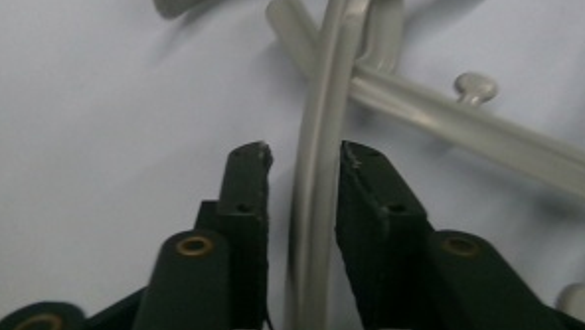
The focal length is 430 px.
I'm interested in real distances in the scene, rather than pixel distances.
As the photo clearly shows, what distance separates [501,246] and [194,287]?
0.090 metres

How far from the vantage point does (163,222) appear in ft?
0.407

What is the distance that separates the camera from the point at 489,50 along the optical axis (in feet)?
0.432

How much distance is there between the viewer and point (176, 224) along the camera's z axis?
0.124 meters

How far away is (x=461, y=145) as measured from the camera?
111mm

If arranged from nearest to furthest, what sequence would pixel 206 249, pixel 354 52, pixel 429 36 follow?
pixel 206 249 → pixel 354 52 → pixel 429 36

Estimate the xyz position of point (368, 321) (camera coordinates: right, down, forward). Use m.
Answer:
(0.013, 0.028, 0.079)

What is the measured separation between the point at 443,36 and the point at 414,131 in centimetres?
3.2

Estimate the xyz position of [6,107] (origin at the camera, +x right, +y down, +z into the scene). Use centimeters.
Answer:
(-9.6, -1.9, 13.5)

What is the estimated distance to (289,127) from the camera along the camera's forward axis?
12.9 cm

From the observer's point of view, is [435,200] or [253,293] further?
[435,200]

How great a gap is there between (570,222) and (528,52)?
0.050 metres

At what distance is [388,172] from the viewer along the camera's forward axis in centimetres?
8.4

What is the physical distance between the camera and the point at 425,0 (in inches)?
5.37

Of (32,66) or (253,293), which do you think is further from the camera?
(32,66)

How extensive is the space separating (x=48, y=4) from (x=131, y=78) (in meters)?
0.045

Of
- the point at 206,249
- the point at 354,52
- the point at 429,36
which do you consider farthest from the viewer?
the point at 429,36

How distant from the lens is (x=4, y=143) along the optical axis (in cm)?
13.2

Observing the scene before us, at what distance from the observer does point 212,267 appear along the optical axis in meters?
0.065

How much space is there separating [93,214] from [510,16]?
140 mm

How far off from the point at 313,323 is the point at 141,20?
112 millimetres

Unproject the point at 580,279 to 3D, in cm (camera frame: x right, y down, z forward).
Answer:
(7.3, 2.9, 11.6)

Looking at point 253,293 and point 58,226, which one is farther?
point 58,226
